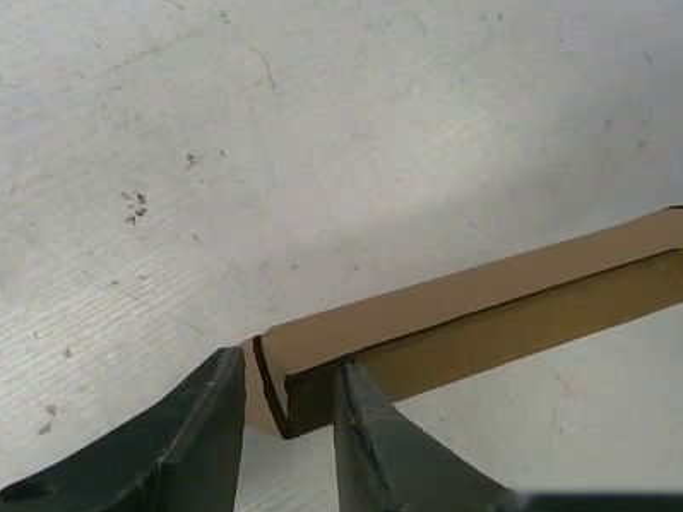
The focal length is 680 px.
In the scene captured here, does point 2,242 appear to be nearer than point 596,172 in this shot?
Yes

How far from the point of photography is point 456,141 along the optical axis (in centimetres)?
27.3

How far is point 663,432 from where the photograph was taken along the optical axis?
275mm

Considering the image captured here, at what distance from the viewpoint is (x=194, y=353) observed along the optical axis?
23.2cm

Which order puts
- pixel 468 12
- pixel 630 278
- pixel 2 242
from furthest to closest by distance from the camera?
pixel 468 12 > pixel 2 242 > pixel 630 278

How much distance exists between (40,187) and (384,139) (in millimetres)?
128

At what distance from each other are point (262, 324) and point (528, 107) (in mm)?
143

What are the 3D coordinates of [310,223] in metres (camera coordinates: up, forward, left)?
(0.012, 0.251, 0.012)

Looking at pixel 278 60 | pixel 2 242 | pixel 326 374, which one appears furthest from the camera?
pixel 278 60

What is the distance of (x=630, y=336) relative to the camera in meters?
0.279

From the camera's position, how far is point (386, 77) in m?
0.270

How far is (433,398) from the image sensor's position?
252mm

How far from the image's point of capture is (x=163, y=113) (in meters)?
0.244

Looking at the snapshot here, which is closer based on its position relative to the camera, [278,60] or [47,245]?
[47,245]

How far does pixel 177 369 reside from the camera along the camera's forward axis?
0.230 meters

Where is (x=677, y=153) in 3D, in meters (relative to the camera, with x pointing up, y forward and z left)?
(0.044, 0.300, -0.145)

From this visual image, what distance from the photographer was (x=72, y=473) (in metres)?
0.078

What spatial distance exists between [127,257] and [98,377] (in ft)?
0.139

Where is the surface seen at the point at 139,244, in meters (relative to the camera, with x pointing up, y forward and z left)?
(0.004, 0.234, 0.071)

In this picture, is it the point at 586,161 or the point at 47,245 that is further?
the point at 586,161

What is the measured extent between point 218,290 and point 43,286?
59 millimetres

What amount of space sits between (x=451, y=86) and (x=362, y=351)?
154 millimetres

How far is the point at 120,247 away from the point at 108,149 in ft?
0.116
